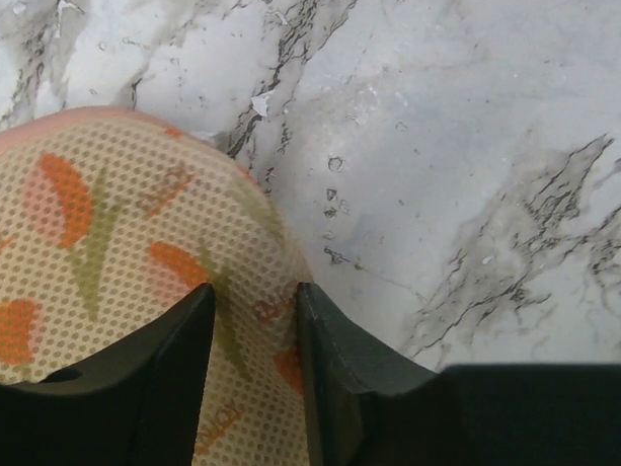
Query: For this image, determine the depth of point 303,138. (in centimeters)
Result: The estimated depth of point 303,138 from the camera is 17.2cm.
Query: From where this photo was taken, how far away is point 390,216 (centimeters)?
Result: The camera depth at point 390,216 is 17.3cm.
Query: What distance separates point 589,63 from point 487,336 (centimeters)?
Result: Taking depth into account, point 589,63 and point 487,336 are 10.9cm apart.
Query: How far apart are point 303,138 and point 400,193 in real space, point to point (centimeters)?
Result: The vector from point 303,138 to point 400,193 has a length of 4.3cm.
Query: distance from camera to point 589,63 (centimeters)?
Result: The camera sees point 589,63 at a depth of 17.0cm.
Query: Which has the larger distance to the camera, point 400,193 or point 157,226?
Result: Of the pair point 400,193 and point 157,226, the one farther out is point 400,193.
